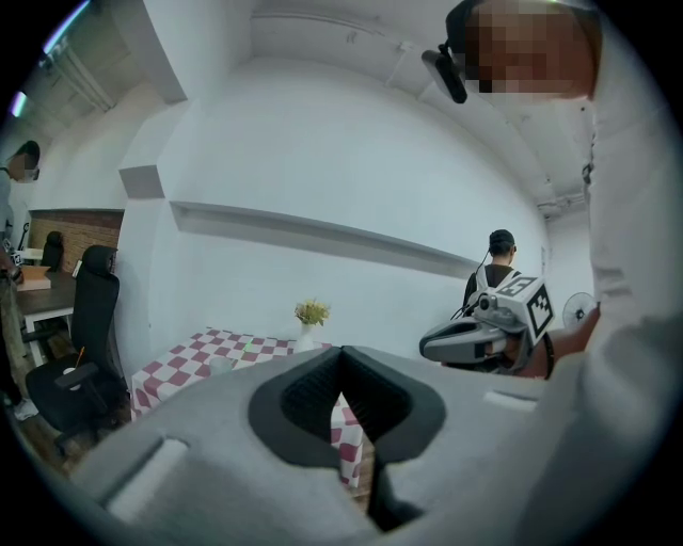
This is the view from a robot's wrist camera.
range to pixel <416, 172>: 100.3 centimetres
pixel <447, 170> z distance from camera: 109.4 centimetres
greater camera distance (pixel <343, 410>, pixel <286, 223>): Pixel <286, 223>
